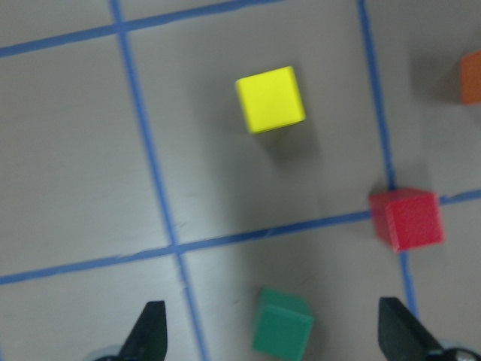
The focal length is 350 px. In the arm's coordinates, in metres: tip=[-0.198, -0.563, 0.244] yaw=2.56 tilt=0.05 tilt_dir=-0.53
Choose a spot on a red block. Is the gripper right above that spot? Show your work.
Red block: pixel (406, 214)
Going straight down, the gripper lands at: (264, 207)
Error right in the image: about 0.140 m
Error up in the image: about 0.004 m
Image right, in the arm's axes = (cos(yaw), sin(yaw)) = (cos(2.56), sin(2.56)) = (-0.836, 0.549)
Image up, in the arm's axes = (-sin(yaw), cos(yaw)) = (-0.549, -0.836)
Move = error right * image right + error up * image up = 0.140 * (-0.836, 0.549) + 0.004 * (-0.549, -0.836) = (-0.119, 0.074) m
Target = tip + move = (-0.198, -0.563) + (-0.119, 0.074) = (-0.317, -0.489) m
Distance to move = sqrt((-0.119)^2 + 0.074^2) = 0.140 m
Lined up (within 0.02 m)? 0.140 >= 0.02, so no
